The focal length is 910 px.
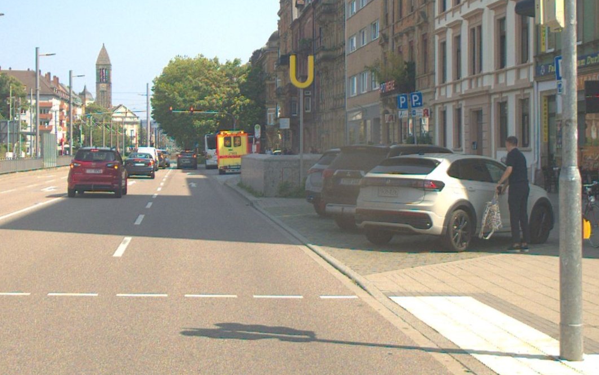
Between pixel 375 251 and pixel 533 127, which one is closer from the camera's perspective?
pixel 375 251

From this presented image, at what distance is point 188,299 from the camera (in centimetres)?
926

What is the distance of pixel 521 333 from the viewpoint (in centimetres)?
780

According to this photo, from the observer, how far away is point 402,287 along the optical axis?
10.5 m

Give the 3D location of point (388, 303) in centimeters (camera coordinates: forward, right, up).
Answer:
(920, 89, -110)

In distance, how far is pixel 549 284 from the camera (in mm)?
10870

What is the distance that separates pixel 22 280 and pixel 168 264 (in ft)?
7.87

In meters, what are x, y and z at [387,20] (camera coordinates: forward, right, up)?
(60.16, 5.84, 10.50)

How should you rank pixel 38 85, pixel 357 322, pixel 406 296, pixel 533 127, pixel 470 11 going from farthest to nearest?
pixel 38 85 → pixel 470 11 → pixel 533 127 → pixel 406 296 → pixel 357 322

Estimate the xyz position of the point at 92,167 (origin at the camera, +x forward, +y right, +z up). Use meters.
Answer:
(28.73, -6.60, 0.60)

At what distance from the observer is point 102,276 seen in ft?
35.2

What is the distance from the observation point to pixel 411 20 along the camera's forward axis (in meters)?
54.6

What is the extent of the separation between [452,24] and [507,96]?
26.4 feet

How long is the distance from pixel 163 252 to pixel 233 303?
4696mm

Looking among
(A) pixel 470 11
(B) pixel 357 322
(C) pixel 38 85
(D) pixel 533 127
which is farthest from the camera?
(C) pixel 38 85

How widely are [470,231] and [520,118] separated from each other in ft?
81.1

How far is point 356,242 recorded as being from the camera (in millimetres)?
15366

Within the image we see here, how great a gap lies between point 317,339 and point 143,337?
4.63 feet

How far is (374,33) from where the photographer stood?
66.5 metres

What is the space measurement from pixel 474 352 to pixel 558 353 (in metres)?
0.73

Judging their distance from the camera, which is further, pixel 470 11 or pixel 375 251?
pixel 470 11

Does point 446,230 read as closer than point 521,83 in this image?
Yes

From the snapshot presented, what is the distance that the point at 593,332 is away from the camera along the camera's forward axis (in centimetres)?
792
